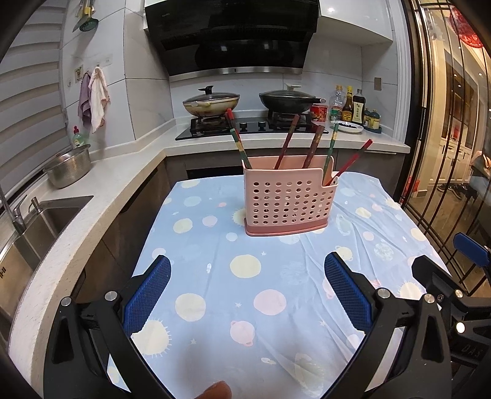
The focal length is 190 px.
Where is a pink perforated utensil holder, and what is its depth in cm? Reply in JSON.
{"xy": [288, 200], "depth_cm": 33.4}
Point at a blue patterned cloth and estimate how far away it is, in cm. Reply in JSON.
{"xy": [248, 312], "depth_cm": 24.1}
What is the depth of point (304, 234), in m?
0.376
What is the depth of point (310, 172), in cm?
30.5
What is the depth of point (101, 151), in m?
0.716
